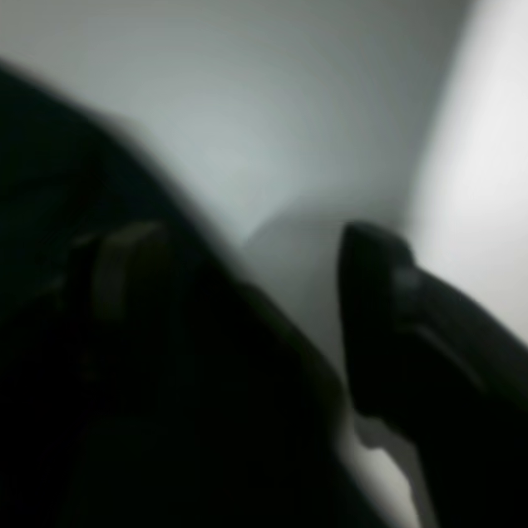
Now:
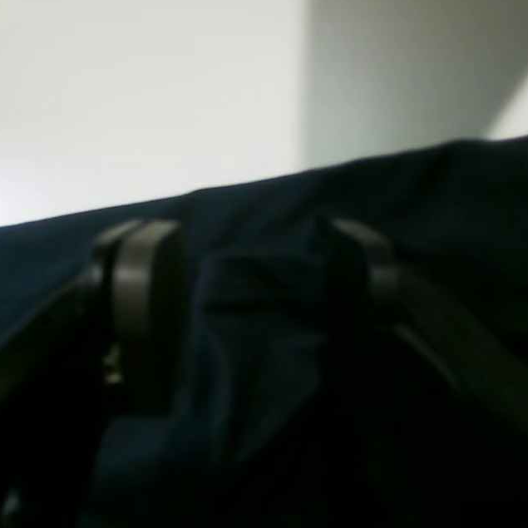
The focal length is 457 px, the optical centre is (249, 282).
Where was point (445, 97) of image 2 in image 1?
out of view
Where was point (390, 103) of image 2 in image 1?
out of view
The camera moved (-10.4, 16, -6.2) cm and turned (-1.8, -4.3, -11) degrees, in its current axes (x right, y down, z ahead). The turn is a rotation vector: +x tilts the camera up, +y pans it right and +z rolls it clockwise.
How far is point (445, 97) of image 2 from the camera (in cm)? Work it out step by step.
In image 1: out of view, so can't triangulate
Depth ≈ 18.6 cm
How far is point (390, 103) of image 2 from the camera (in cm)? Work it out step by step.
In image 1: out of view, so can't triangulate
Depth ≈ 19.6 cm
